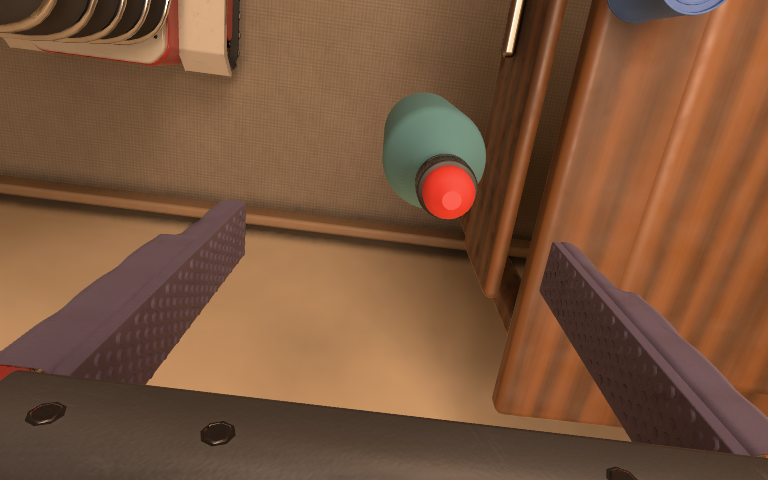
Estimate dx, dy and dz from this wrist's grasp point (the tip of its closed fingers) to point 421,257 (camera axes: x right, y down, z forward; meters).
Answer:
(0.094, 0.043, 1.077)

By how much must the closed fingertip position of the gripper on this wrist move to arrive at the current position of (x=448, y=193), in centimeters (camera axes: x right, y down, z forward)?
(2.7, -2.7, 3.9)

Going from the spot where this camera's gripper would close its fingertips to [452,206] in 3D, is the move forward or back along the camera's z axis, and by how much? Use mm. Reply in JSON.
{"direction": "forward", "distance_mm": 41}

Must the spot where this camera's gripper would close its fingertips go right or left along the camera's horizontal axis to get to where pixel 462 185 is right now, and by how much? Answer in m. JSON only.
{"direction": "right", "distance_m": 0.035}

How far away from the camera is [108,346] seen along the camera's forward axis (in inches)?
4.14

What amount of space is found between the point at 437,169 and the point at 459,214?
2.7 cm

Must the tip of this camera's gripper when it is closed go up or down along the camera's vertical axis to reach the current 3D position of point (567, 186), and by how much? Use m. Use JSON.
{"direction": "up", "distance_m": 0.057}

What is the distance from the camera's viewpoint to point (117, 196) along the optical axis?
1279mm

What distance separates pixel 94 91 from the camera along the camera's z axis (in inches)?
49.15

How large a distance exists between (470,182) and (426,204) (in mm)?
26

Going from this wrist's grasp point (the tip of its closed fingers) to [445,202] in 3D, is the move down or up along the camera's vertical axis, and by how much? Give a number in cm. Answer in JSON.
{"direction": "up", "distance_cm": 2.3}

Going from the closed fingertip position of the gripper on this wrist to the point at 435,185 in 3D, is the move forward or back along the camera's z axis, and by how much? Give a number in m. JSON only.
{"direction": "forward", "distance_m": 0.044}

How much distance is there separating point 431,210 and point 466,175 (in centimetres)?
2.6

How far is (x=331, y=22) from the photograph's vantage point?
1185mm

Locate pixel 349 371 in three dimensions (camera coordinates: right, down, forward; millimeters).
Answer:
(-56, 214, 791)

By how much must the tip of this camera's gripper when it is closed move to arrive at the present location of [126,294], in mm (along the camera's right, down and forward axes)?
(-69, 10, -88)

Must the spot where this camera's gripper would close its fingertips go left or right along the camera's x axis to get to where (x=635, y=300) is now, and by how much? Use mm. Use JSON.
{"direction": "right", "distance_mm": 76}

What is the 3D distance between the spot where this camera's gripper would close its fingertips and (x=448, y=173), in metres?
0.065

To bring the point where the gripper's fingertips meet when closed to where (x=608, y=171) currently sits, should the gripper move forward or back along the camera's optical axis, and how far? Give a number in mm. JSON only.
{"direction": "forward", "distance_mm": 277}

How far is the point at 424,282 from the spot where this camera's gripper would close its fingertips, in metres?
0.944
